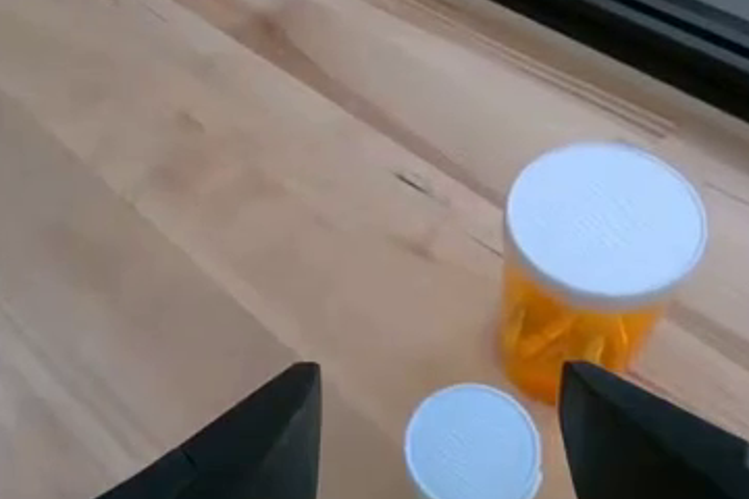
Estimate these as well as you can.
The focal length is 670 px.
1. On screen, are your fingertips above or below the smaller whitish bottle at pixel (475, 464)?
above
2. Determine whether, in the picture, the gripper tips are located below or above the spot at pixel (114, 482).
above
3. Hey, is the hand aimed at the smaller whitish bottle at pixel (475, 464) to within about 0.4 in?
no
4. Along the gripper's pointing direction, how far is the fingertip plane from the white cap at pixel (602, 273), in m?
~0.04 m
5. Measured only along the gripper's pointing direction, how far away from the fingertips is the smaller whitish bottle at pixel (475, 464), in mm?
~11 mm
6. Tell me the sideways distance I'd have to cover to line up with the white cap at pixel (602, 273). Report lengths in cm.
right 4 cm
